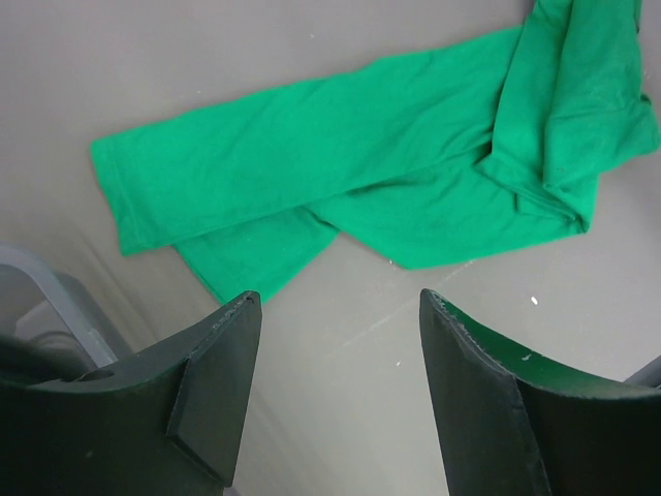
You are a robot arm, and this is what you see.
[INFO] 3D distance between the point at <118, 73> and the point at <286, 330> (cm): 26
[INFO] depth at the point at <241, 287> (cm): 35
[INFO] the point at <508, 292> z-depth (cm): 38
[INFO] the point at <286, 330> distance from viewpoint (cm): 36
